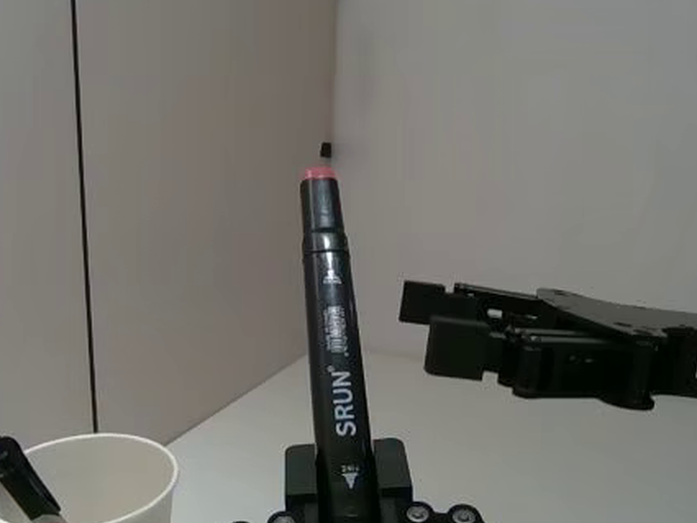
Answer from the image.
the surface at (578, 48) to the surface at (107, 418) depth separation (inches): 8.4
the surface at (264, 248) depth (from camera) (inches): 27.6
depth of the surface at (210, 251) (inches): 23.9
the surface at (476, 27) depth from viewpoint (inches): 29.0
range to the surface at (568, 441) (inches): 26.1
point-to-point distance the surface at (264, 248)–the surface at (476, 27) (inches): 13.7
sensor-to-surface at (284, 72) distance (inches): 27.5
